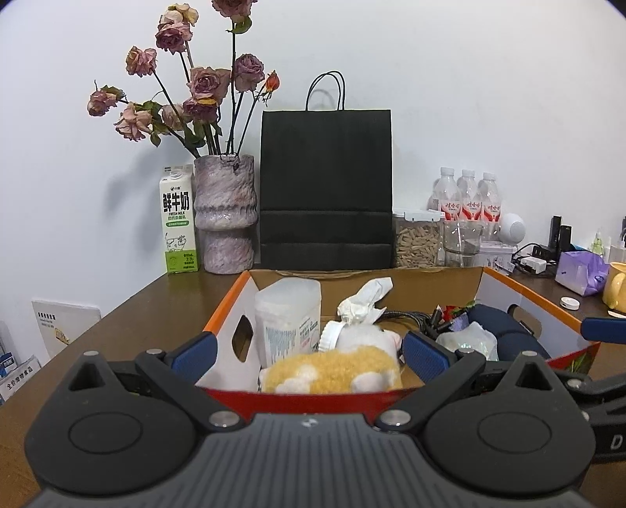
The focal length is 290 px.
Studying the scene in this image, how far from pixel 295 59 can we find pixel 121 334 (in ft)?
2.145

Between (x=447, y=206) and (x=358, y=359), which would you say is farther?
(x=447, y=206)

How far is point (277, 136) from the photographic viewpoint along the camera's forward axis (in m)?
0.520

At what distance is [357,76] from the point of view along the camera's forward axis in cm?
57.3

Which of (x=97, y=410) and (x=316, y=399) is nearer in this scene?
(x=97, y=410)

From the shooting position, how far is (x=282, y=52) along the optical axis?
1.832 feet

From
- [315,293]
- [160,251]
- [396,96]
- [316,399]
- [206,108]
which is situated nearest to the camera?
[316,399]

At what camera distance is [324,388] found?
178mm

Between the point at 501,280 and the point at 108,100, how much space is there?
743mm

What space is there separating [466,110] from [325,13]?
0.425 m

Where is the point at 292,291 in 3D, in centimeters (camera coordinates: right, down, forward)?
(-1.6, 2.7, 26.0)

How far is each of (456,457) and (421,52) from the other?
78.7 centimetres

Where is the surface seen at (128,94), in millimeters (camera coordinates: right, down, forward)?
(-490, -450, 579)

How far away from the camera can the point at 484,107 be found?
0.574m

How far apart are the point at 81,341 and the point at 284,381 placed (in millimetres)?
310

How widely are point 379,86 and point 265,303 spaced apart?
0.588 meters

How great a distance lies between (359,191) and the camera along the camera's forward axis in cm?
53.5

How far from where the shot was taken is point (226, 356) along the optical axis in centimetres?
21.0

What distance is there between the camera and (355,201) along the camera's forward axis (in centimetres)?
54.1

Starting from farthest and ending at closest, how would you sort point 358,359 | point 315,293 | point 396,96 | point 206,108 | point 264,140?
point 396,96 → point 264,140 → point 206,108 → point 315,293 → point 358,359

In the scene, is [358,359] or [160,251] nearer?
[358,359]

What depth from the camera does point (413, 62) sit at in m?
0.555

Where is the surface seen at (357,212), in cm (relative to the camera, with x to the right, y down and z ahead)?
(8.7, -9.2, 54.5)
